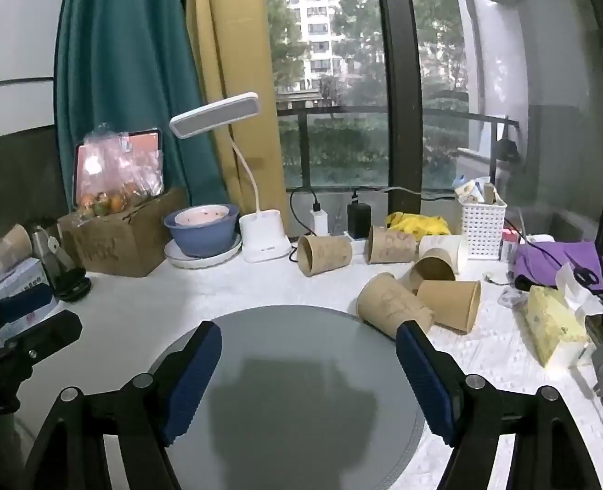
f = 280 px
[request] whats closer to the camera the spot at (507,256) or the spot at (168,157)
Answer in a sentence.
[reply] The spot at (507,256) is in front.
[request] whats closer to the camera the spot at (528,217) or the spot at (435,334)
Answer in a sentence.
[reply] The spot at (435,334) is in front.
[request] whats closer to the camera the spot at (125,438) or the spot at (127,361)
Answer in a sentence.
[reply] The spot at (125,438) is in front.
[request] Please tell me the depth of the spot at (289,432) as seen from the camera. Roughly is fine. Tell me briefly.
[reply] 221 millimetres, roughly.
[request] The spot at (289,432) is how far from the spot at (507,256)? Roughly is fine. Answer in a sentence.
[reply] It's about 501 millimetres.
